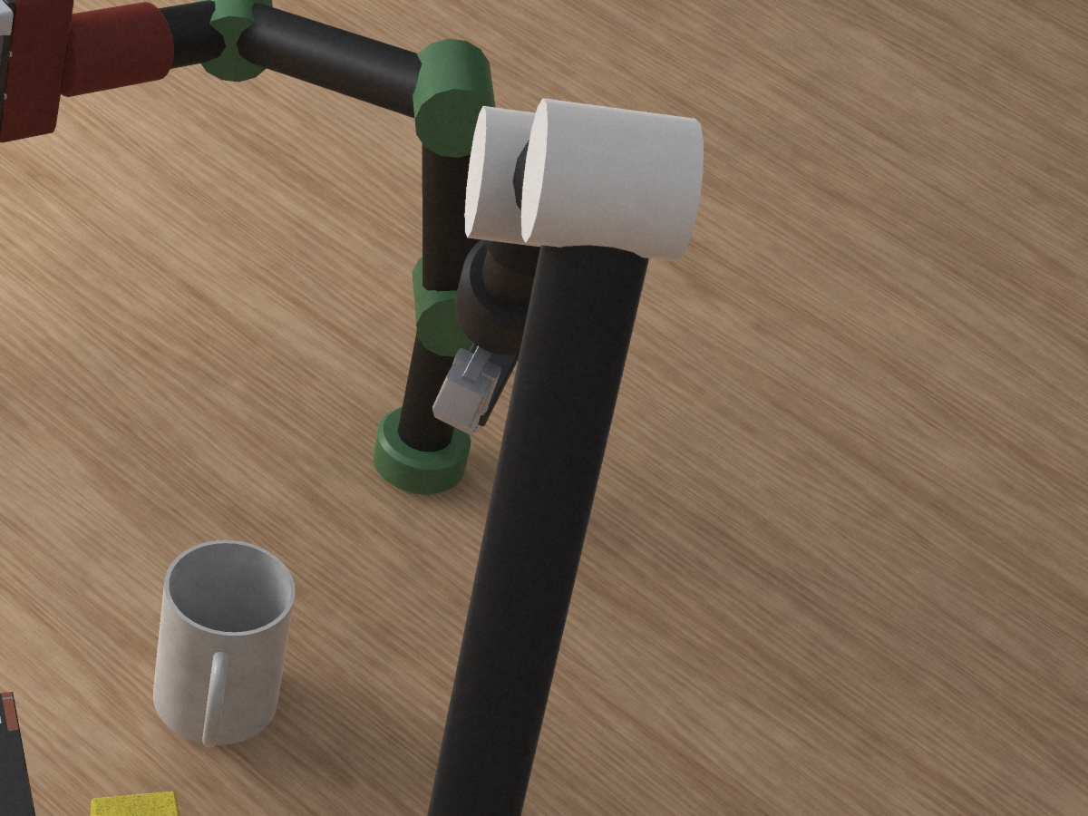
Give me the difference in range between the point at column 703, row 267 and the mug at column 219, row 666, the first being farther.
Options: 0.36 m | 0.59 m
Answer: 0.59 m
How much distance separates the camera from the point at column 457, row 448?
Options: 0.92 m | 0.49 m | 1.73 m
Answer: 1.73 m
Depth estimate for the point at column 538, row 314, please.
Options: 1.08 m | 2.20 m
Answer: 1.08 m
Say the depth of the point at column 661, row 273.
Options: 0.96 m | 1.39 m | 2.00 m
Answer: 2.00 m
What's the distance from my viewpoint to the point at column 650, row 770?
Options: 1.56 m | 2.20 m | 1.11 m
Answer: 1.56 m
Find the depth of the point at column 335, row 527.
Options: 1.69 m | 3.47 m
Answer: 1.69 m
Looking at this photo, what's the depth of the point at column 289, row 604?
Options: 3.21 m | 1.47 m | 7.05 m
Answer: 1.47 m
